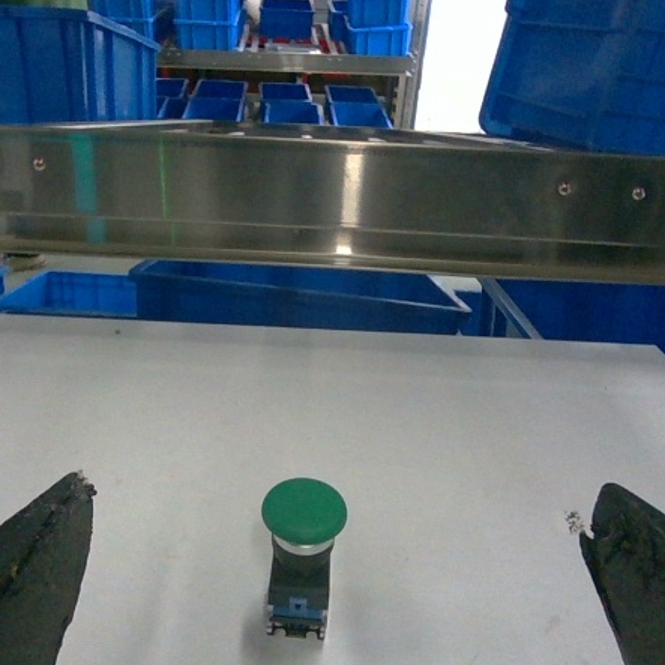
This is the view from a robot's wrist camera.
* **gripper-frame in-plane fingertip move to the green button:** left by 0.2 cm, then down by 14.7 cm
* **the green button z distance from camera:** 26.9 cm
